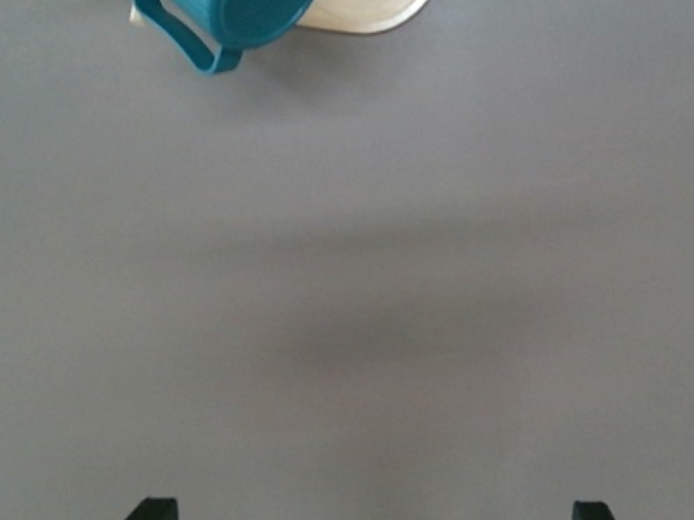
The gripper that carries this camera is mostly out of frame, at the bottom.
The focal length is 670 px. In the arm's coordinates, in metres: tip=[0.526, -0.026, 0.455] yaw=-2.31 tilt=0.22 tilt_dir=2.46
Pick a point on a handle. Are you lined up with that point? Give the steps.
Handle: pixel (212, 62)
Spot straight below the gripper: (401, 177)
Gap right in the picture ≈ -0.101 m
Gap up in the picture ≈ 0.105 m
Picture right, in the arm's axes = (cos(yaw), sin(yaw)) = (cos(-2.31), sin(-2.31)) = (-0.674, -0.739)
Picture up, in the arm's axes = (-sin(yaw), cos(yaw)) = (0.739, -0.674)
Move = gap right × picture right + gap up × picture up = -0.101 × (-0.674, -0.739) + 0.105 × (0.739, -0.674) = (0.146, 0.004) m
New position = tip + move = (0.526, -0.026) + (0.146, 0.004) = (0.672, -0.022) m
Distance to move = √(0.146² + 0.004²) = 0.146 m
Lined up (within 0.02 m)? 0.146 ≥ 0.02, so no
